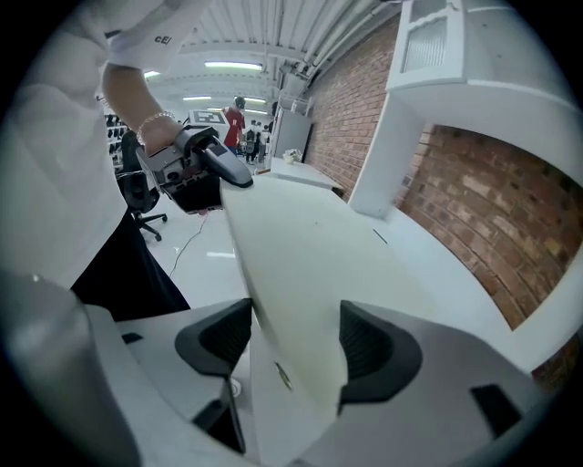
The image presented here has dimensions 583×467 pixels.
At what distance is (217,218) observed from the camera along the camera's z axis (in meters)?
1.71

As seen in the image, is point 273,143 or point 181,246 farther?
point 273,143

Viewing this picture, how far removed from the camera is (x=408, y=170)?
535 mm

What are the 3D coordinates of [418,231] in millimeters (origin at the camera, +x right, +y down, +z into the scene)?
(489, -3, 429)

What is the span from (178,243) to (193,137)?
153.5 centimetres

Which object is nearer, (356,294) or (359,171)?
(356,294)

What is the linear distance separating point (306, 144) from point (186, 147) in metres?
2.52

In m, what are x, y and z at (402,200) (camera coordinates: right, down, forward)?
(0.548, -0.160, 0.579)

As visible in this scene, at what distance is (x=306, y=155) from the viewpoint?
2.26m

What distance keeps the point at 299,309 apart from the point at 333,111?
2.03 meters

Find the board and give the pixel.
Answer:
(309, 246)

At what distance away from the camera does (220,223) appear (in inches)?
64.83

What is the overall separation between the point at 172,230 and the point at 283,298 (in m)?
1.89

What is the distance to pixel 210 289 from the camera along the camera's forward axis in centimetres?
95.1

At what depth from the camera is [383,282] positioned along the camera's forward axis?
0.352 ft

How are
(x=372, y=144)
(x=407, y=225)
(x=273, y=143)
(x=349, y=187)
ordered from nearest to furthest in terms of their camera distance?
(x=372, y=144)
(x=407, y=225)
(x=349, y=187)
(x=273, y=143)

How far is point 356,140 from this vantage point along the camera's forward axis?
953 millimetres

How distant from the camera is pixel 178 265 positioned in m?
1.02
